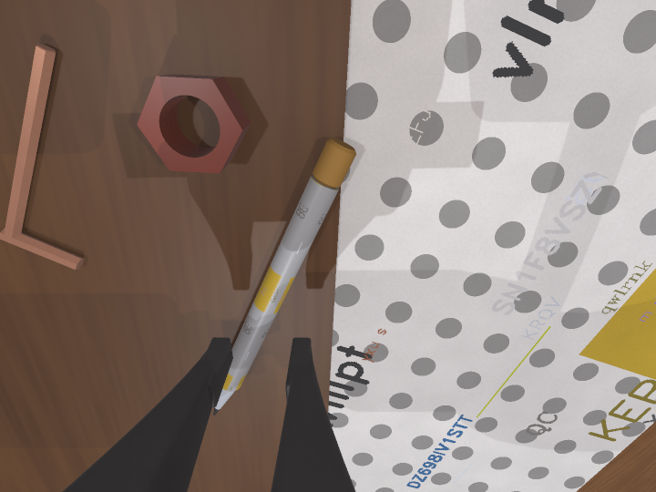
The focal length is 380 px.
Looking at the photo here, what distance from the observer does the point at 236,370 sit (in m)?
0.152

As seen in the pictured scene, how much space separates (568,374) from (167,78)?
19.3 centimetres

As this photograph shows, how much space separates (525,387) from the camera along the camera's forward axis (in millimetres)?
171

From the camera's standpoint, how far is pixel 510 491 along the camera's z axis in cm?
20.6

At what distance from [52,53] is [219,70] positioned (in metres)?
0.046

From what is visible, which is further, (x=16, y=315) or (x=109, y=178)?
(x=16, y=315)

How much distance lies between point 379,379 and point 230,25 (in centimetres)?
14.7

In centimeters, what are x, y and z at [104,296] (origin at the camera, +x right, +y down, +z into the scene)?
(-8.8, 2.0, 14.8)

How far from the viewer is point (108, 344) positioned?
15.9cm

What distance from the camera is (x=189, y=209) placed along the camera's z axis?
0.131m

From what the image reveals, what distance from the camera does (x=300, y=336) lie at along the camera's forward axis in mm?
157

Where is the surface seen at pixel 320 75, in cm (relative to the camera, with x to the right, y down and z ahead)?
(-0.2, -5.1, 11.2)

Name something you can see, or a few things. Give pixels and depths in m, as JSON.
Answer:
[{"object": "nut", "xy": [170, 133], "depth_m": 0.112}, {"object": "hex key", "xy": [27, 163], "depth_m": 0.120}, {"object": "pen", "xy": [288, 259], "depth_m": 0.129}]

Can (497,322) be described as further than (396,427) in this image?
No

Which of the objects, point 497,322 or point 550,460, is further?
point 550,460

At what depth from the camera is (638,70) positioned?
0.112 meters

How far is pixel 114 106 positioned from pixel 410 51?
91 mm

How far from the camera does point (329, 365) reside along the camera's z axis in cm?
16.4
